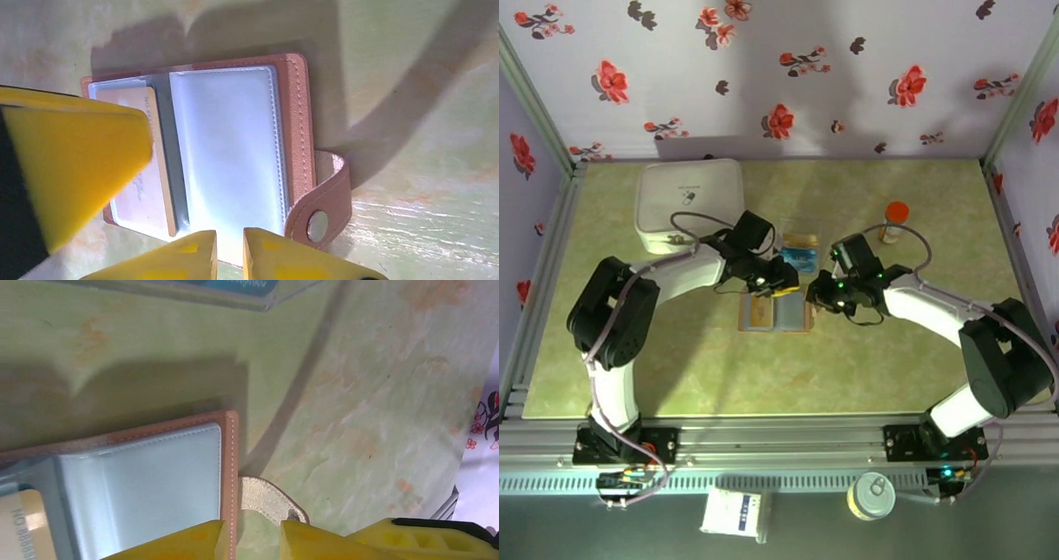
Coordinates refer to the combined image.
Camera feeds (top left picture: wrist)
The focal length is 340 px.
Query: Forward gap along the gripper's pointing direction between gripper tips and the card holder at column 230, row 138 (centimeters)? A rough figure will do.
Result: 6 cm
